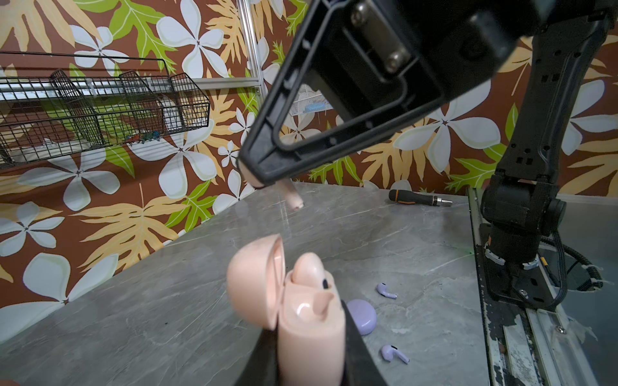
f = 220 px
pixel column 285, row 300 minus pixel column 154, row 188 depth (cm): -53.8
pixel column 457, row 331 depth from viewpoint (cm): 29.4
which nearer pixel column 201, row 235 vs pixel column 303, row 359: pixel column 303, row 359
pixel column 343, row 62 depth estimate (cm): 9.3
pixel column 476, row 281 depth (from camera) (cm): 36.0
